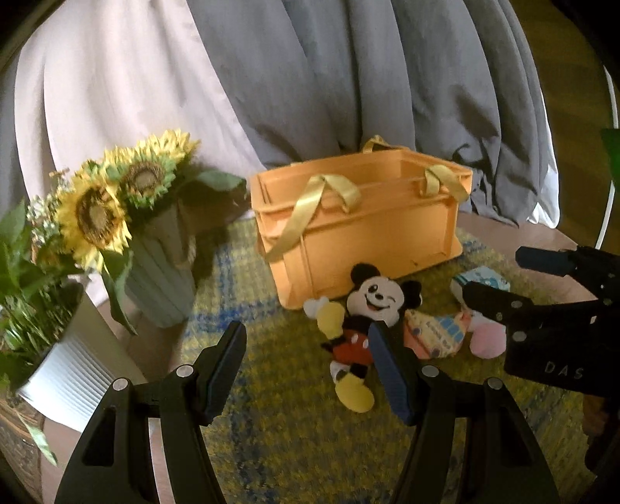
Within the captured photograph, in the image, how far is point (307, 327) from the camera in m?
0.27

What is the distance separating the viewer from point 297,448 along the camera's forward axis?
15.7 cm

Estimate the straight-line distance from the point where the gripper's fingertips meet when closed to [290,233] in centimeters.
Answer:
11.8

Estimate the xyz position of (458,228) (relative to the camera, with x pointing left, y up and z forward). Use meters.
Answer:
(-0.291, 0.067, 0.392)

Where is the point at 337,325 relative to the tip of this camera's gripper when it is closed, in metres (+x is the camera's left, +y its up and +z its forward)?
(-0.027, -0.019, 0.071)

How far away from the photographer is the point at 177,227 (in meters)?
0.28

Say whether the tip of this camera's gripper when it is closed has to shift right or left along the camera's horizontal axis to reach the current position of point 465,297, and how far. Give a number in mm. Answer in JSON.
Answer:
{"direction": "right", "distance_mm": 101}

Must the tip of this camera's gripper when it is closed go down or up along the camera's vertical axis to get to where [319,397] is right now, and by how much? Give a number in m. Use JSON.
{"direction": "down", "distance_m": 0.089}

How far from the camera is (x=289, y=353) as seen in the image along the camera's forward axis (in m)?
0.24

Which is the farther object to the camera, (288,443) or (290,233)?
(290,233)

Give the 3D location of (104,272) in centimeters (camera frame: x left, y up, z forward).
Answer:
(19.1, -0.8, 16.3)

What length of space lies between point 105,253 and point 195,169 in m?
0.25

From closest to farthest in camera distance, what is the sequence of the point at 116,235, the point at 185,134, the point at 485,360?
the point at 116,235 < the point at 485,360 < the point at 185,134

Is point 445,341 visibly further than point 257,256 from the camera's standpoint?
No

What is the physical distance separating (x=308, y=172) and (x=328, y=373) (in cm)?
30.0

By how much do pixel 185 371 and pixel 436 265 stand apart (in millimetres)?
344

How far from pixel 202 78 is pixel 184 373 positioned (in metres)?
0.47

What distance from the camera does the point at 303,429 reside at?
0.564 feet

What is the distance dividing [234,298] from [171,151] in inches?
8.74

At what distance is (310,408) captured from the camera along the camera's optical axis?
18.9 centimetres

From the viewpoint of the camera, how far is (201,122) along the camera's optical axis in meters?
0.32

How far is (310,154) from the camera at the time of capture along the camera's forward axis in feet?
1.29

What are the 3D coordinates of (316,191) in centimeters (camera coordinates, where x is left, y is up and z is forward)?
(-0.8, 6.8, 21.7)

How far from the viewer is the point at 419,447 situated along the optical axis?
0.04 meters

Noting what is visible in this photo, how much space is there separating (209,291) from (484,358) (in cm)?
37.5

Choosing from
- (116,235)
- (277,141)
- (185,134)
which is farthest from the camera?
(277,141)

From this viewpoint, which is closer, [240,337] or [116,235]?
[240,337]
